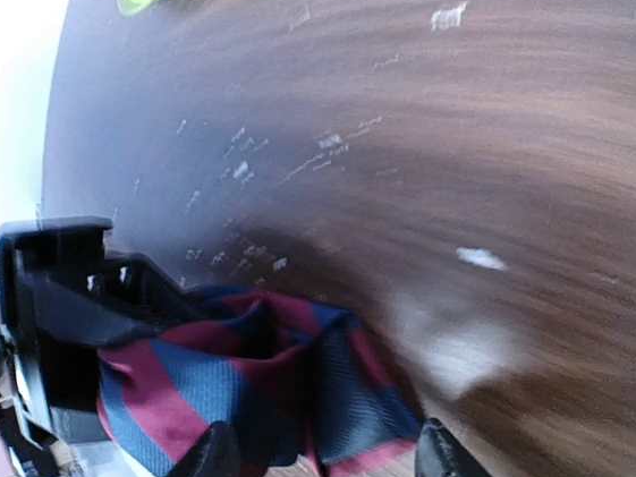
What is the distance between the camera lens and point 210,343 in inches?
4.40

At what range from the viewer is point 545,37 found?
2.98 inches

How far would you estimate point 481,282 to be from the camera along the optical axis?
0.094m

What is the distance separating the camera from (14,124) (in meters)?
0.538

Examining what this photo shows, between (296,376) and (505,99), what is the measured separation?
0.099 meters

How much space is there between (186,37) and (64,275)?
0.146m

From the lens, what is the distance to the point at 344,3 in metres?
0.117

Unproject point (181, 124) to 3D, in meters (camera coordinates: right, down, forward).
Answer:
(-0.074, -0.062, 0.193)

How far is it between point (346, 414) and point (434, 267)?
5.4 centimetres

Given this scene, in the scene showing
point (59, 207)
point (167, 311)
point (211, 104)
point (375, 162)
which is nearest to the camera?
point (375, 162)

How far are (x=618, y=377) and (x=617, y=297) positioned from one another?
0.067 feet

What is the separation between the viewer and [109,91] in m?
0.286

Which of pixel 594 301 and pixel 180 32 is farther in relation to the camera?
pixel 180 32

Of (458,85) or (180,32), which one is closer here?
(458,85)

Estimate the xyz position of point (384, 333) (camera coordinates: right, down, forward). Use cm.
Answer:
(2.1, 2.9, 11.6)

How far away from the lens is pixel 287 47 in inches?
5.35

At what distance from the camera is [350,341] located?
118 mm

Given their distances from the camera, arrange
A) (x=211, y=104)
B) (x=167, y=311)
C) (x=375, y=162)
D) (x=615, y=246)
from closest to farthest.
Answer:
(x=615, y=246), (x=375, y=162), (x=167, y=311), (x=211, y=104)

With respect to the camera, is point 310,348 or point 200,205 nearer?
point 310,348

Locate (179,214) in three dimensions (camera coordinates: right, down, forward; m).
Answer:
(-0.074, -0.013, 0.198)

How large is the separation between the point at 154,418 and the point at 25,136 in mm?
729

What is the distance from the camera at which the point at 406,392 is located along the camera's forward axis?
11.1 centimetres

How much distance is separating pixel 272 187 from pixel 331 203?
3.0cm
